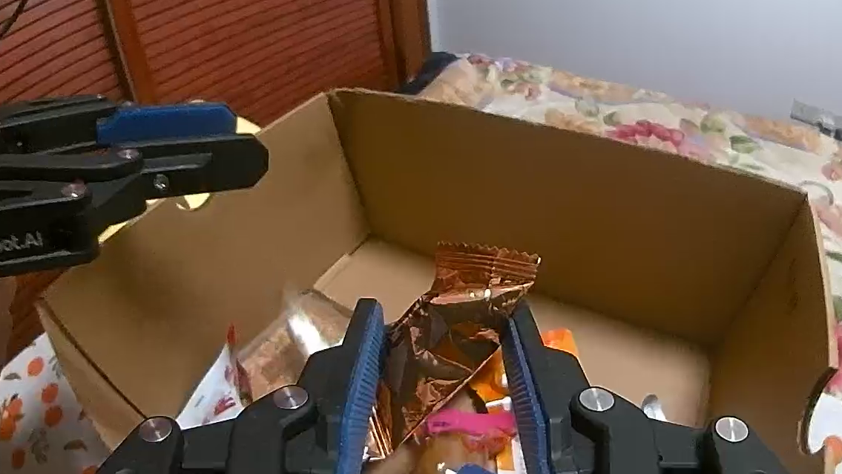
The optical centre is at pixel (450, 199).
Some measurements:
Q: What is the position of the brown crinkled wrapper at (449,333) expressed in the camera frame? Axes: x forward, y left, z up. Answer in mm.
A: (111, -3, -35)
